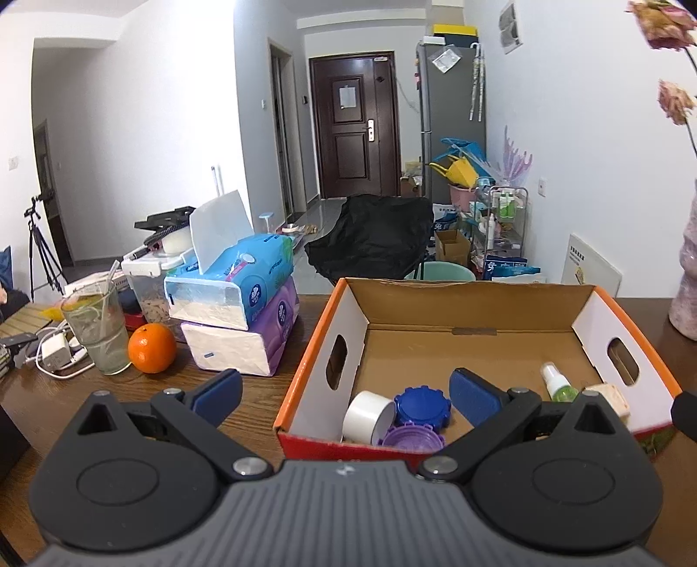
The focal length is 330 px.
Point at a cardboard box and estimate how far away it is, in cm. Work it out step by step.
Location: (451, 243)
Endpoints: (435, 248), (470, 248)
Apparent size = 470 - 435 = 35 px
Physical size ≈ 23.7 cm
Distance from the camera = focal length * physical size / apparent size = 330 * 23.7 / 35 = 223.5 cm
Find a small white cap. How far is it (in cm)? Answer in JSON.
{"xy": [555, 380], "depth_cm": 26.4}
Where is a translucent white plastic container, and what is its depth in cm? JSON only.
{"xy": [146, 272], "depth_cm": 35.1}
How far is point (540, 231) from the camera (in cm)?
154.3
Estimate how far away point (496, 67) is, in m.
1.866
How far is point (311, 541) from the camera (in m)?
0.039
